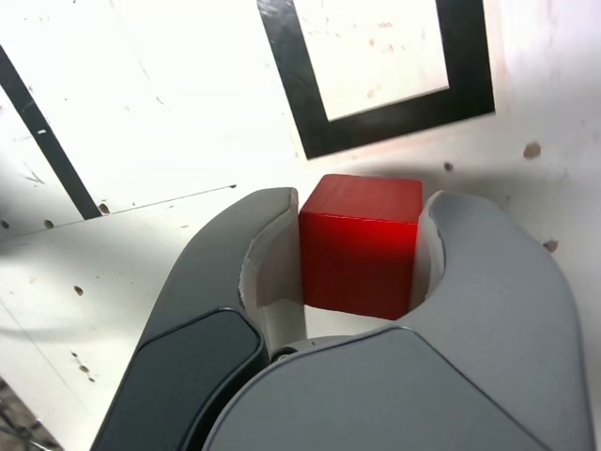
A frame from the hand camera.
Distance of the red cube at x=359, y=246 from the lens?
I'd say 11.6cm.
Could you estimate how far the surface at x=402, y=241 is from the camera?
Its depth is about 11.1cm.
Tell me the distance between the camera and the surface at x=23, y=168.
Around 27.5cm.
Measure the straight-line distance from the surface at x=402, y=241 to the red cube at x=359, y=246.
I get 1.3cm.
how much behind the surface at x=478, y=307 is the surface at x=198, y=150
The surface at x=198, y=150 sits 16.2cm further back.
